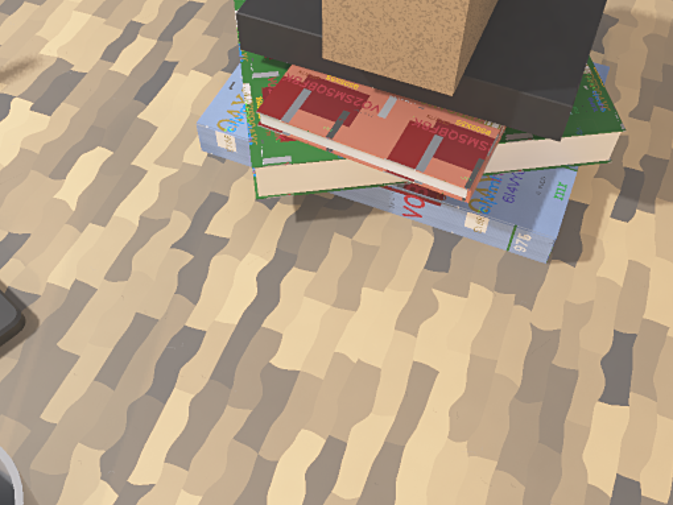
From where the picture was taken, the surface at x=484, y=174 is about 0.487 m away.
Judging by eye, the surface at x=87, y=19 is 0.615 m from the camera.
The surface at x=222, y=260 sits 0.481 m from the camera.
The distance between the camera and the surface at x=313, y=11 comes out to 0.470 m.
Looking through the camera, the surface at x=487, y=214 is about 0.469 m away.
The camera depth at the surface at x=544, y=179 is 0.486 m.
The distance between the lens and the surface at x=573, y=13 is 0.471 m.
